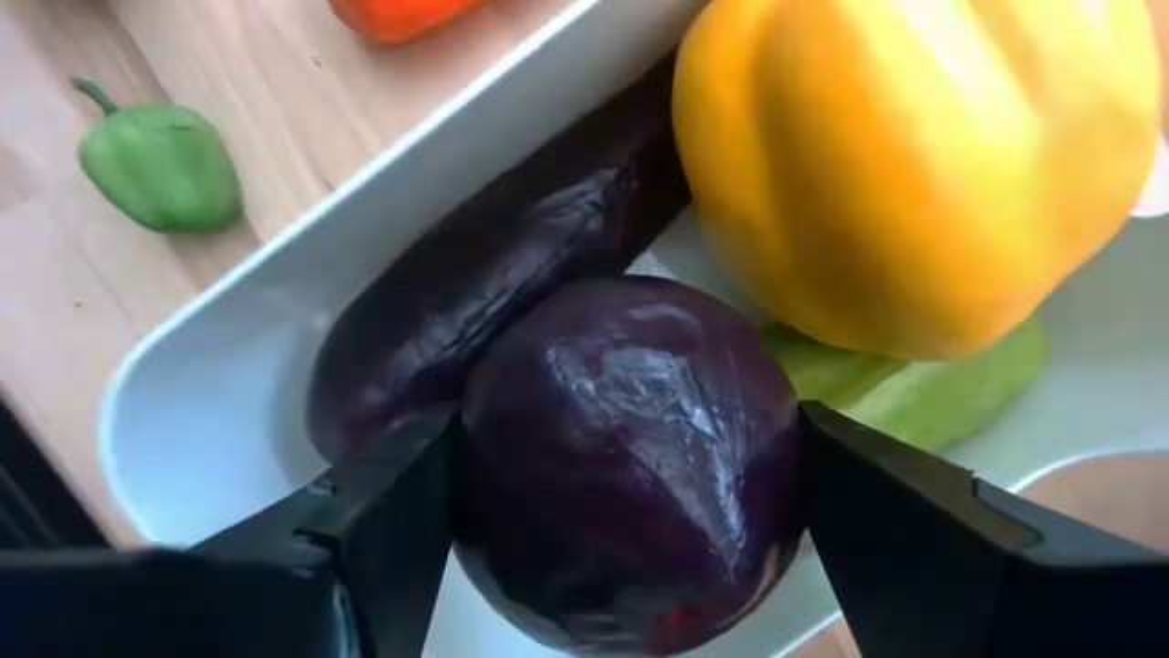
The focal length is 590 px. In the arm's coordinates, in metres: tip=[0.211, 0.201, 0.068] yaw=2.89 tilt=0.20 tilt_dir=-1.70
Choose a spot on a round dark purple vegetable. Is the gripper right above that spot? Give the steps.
Round dark purple vegetable: pixel (629, 456)
Where the gripper would land: (642, 431)
Offset right in the picture ≈ -0.003 m
Offset up in the picture ≈ 0.005 m (measured parallel to the ground, though from here the point appears below the landing spot)
Picture right, in the arm's axes = (cos(yaw), sin(yaw)) = (cos(2.89), sin(2.89)) = (-0.969, 0.249)
Picture up, in the arm's axes = (-sin(yaw), cos(yaw)) = (-0.249, -0.969)
Move = offset right * picture right + offset up * picture up = -0.003 * (-0.969, 0.249) + 0.005 * (-0.249, -0.969) = (0.002, -0.006) m
Target = tip + move = (0.211, 0.201) + (0.002, -0.006) = (0.213, 0.195) m
Length of the move = sqrt(0.002^2 + (-0.006)^2) = 0.006 m
Lined up (within 0.02 m)? 0.006 < 0.02, so yes
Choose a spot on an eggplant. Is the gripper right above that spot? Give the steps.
Eggplant: pixel (464, 275)
Where the gripper would land: (642, 431)
Offset right in the picture ≈ -0.039 m
Offset up in the picture ≈ 0.026 m
Picture right, in the arm's axes = (cos(yaw), sin(yaw)) = (cos(2.89), sin(2.89)) = (-0.969, 0.249)
Picture up, in the arm's axes = (-sin(yaw), cos(yaw)) = (-0.249, -0.969)
Move = offset right * picture right + offset up * picture up = -0.039 * (-0.969, 0.249) + 0.026 * (-0.249, -0.969) = (0.031, -0.035) m
Target = tip + move = (0.211, 0.201) + (0.031, -0.035) = (0.242, 0.166) m
Length of the move = sqrt(0.031^2 + (-0.035)^2) = 0.047 m
Lined up (within 0.02 m)? 0.047 >= 0.02, so no
